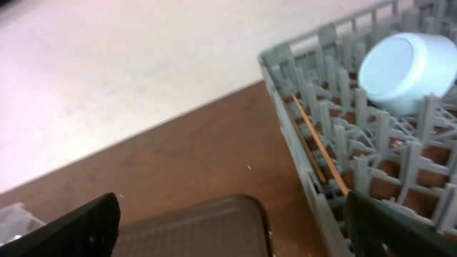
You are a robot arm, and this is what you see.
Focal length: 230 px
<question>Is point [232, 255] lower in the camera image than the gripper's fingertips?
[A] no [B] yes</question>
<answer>B</answer>
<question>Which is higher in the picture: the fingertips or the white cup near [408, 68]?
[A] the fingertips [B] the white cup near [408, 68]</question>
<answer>B</answer>
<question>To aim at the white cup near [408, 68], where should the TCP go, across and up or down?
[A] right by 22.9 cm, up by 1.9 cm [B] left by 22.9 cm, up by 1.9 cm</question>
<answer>A</answer>
